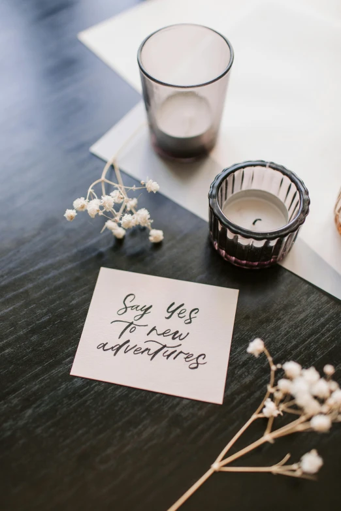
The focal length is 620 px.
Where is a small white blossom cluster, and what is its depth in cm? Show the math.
Location: (302, 401)
Edges: (257, 337), (321, 465)
Span in pixels = √((321 - 257)² + (465 - 337)²) = 143 px
True span ≈ 8.3 cm
Distance from the camera = focal length · true span / span in pixels = 620 · 8.3 / 143 = 36.0 cm
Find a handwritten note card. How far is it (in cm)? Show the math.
Location: (157, 335)
Edges: (84, 325), (229, 344)
Span in pixels = √((229 - 84)² + (344 - 325)²) = 146 px
True span ≈ 9.8 cm
Distance from the camera = focal length · true span / span in pixels = 620 · 9.8 / 146 = 41.6 cm
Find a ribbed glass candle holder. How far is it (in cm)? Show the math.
Location: (272, 203)
Edges: (237, 265), (274, 164)
Span in pixels = √((274 - 237)² + (265 - 164)²) = 108 px
True span ≈ 7.3 cm
Distance from the camera = focal length · true span / span in pixels = 620 · 7.3 / 108 = 41.9 cm
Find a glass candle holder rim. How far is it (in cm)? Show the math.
Location: (251, 233)
Edges: (208, 192), (308, 211)
Span in pixels = √((308 - 208)² + (211 - 192)²) = 102 px
True span ≈ 6.5 cm
Distance from the camera = focal length · true span / span in pixels = 620 · 6.5 / 102 = 39.5 cm
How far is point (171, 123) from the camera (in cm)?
45.4
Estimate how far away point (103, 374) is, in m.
0.40
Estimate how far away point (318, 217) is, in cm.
44.5
